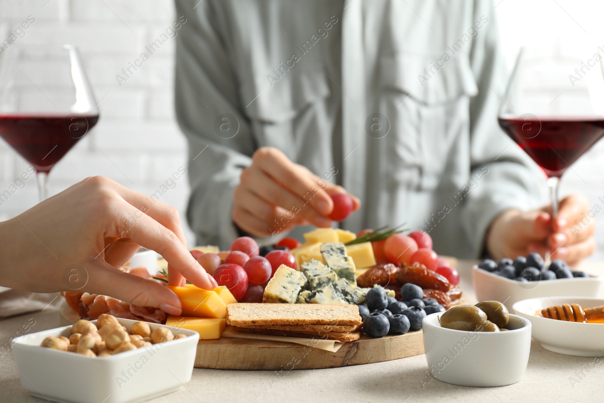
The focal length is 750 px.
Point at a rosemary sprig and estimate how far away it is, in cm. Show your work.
Pixel: (378, 234)
Edge pixels: (346, 243), (406, 228)
Apparent size = √((406 − 346)² + (243 − 228)²) = 62 px
True size ≈ 6.3 cm
Depth = focal length × true size / apparent size = 750 × 6.3 / 62 = 76.2 cm
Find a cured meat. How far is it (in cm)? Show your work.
Pixel: (113, 304)
Edge pixels: (66, 301), (165, 313)
Apparent size = √((165 − 66)² + (313 − 301)²) = 100 px
True size ≈ 7.7 cm
Depth = focal length × true size / apparent size = 750 × 7.7 / 100 = 57.8 cm
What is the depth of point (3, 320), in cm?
64.5
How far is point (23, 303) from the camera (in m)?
0.654
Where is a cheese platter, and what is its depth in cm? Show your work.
Pixel: (299, 295)
Edge pixels: (64, 319), (459, 292)
Apparent size = √((459 − 64)² + (319 − 292)²) = 396 px
True size ≈ 31.0 cm
Depth = focal length × true size / apparent size = 750 × 31.0 / 396 = 58.7 cm
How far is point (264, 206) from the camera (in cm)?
85.9
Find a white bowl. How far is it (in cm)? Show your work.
Pixel: (476, 353)
Edge pixels: (426, 351), (527, 354)
Apparent size = √((527 − 426)² + (354 − 351)²) = 101 px
True size ≈ 6.8 cm
Depth = focal length × true size / apparent size = 750 × 6.8 / 101 = 50.5 cm
